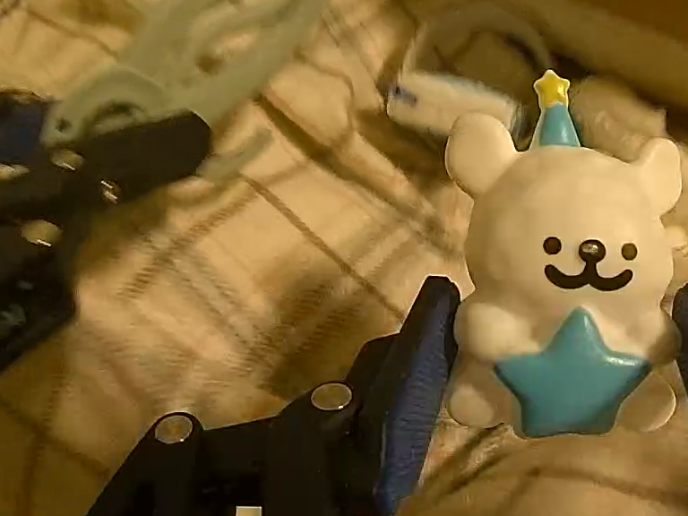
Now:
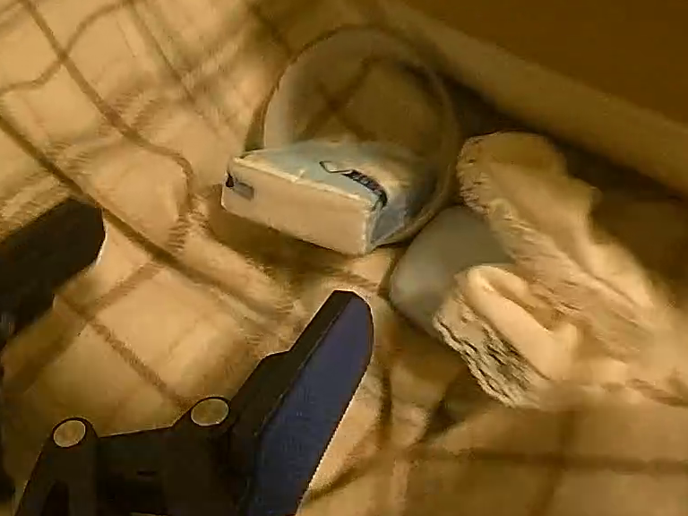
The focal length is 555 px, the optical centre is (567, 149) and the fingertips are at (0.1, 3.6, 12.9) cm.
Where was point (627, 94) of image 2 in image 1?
out of view
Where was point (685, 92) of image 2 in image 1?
out of view
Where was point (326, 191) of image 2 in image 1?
[476, 100]
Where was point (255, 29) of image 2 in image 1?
out of view
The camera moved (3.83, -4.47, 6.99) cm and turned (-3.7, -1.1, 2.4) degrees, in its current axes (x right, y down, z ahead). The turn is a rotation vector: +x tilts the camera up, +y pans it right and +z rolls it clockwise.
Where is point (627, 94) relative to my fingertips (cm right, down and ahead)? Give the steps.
Same point in image 1: out of view, so can't triangulate
Depth: about 15.2 cm
Right of the camera = (x - centre x) * depth / focal length = (627 - 567) * 15.2 / 555 = 1.6 cm
Down from the camera = (y - centre y) * depth / focal length = (94 - 149) * 15.2 / 555 = -1.5 cm
Offset = (right, down, depth) - fingertips = (1.6, -1.5, 15.2) - (0.1, 3.6, 12.9) = (1.5, -5.1, 2.3) cm
Would the fingertips close on that exact spot? no
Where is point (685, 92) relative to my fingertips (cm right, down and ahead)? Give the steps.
Same point in image 1: out of view, so can't triangulate
Depth: about 13.8 cm
Right of the camera = (x - centre x) * depth / focal length = (685 - 567) * 13.8 / 555 = 2.9 cm
Down from the camera = (y - centre y) * depth / focal length = (92 - 149) * 13.8 / 555 = -1.4 cm
Offset = (right, down, depth) - fingertips = (2.9, -1.4, 13.8) - (0.1, 3.6, 12.9) = (2.8, -5.0, 0.9) cm
Would the fingertips close on that exact spot? no
